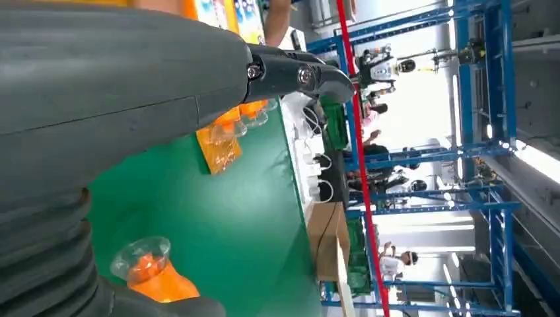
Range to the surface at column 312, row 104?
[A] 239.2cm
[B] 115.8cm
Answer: [B] 115.8cm
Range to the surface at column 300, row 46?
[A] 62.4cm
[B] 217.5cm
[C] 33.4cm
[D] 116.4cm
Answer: [D] 116.4cm
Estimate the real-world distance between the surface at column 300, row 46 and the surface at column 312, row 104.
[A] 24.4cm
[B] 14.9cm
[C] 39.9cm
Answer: [A] 24.4cm
